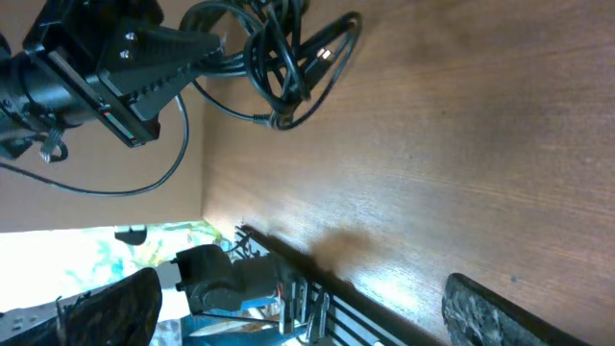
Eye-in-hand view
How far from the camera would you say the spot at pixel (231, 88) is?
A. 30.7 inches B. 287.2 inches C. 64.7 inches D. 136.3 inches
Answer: A
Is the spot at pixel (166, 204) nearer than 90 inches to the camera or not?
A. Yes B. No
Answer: A
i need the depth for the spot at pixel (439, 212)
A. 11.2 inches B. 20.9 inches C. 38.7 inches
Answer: A
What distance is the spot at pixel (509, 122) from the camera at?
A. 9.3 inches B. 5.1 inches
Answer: A
